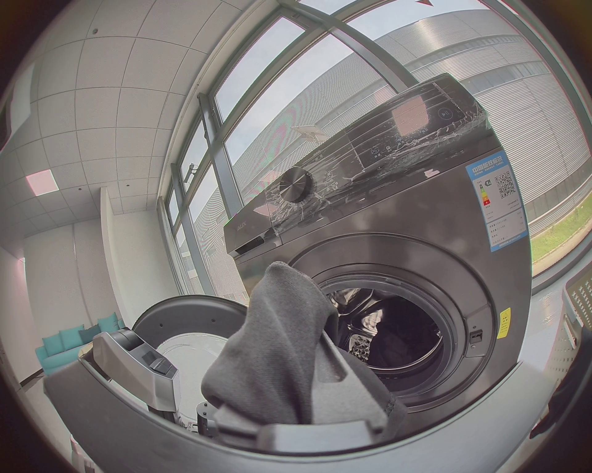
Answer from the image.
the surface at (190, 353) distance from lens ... 26.5 cm
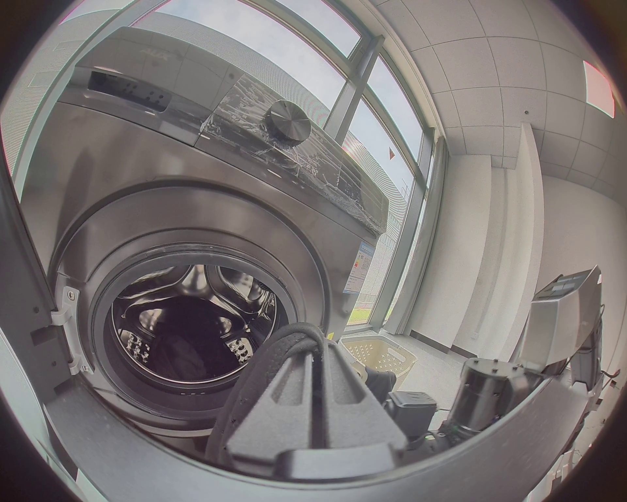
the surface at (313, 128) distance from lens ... 21.3 cm
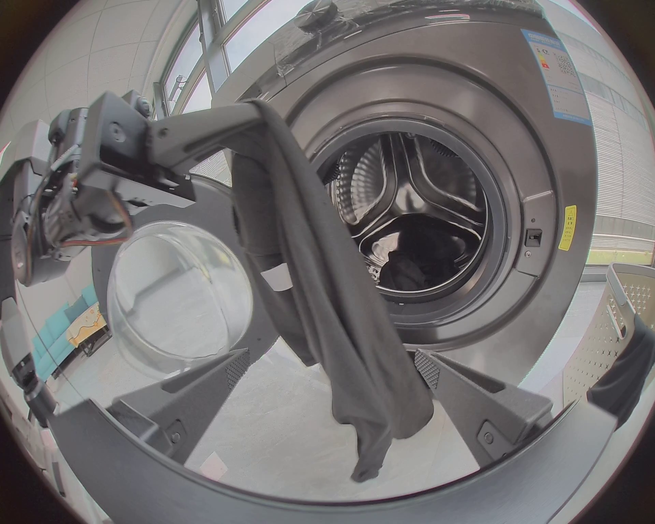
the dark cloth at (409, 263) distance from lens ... 44.7 cm
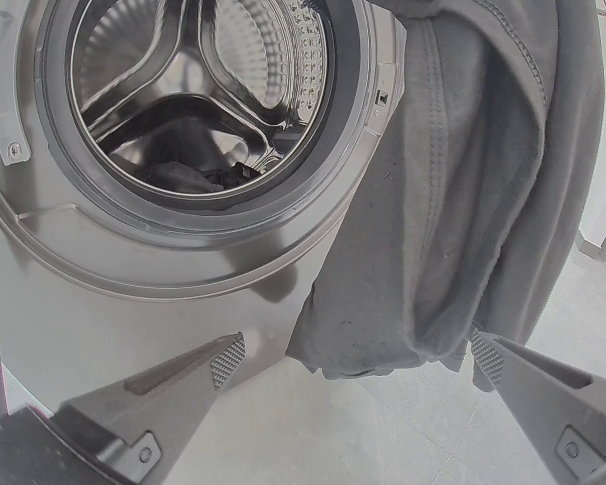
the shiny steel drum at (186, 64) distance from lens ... 33.4 cm
